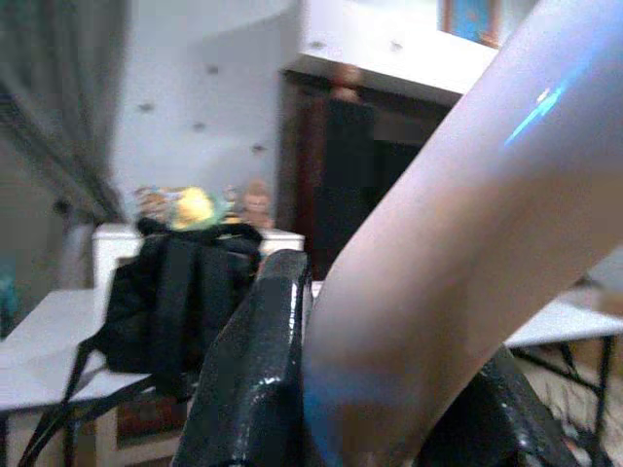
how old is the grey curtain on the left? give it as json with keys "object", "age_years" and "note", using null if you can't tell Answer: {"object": "grey curtain", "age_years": null, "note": "can't tell its age from the photo"}
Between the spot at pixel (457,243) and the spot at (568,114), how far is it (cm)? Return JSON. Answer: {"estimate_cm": 2.7}
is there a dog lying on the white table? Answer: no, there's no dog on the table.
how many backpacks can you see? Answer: just one
